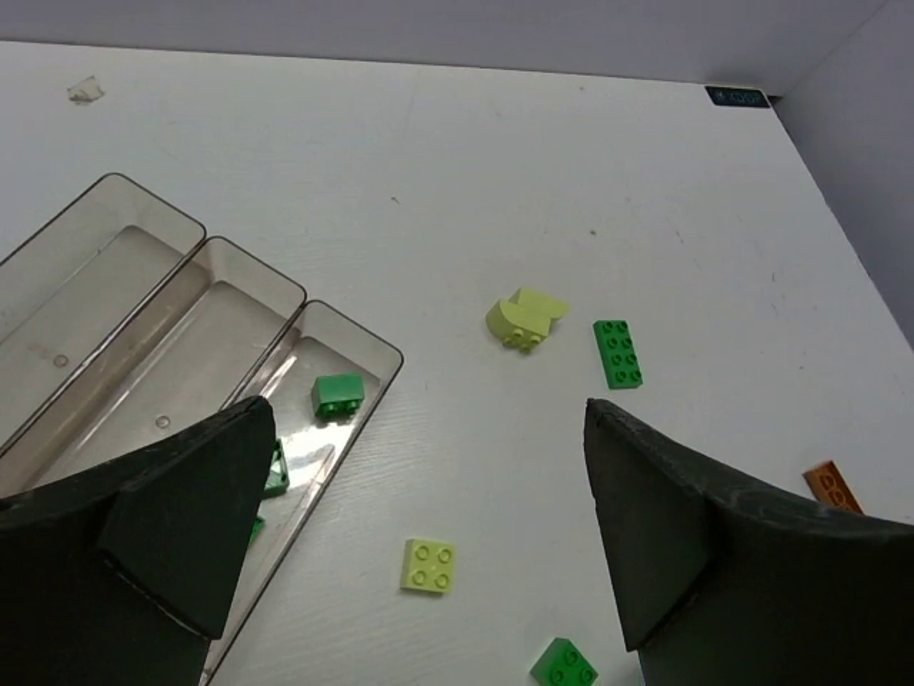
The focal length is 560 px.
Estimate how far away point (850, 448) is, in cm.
57.1
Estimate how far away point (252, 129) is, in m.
0.492
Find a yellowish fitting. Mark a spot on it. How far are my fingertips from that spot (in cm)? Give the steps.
Where the fingertips would meet: pixel (426, 411), depth ~ 14.9 cm
Yellowish fitting: pixel (534, 300), depth ~ 47.7 cm
Forward = object depth - fingertip depth = 47.7 - 14.9 = 32.8 cm
Right of the fingertips ~ 8.0 cm
Down from the fingertips ~ -5.7 cm
Total distance = sqrt(forward**2 + right**2 + down**2) = sqrt(32.8**2 + 8.0**2 + (-5.7)**2) = 34.2 cm
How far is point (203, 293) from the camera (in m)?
0.421
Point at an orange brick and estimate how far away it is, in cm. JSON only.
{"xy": [826, 482], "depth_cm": 52.9}
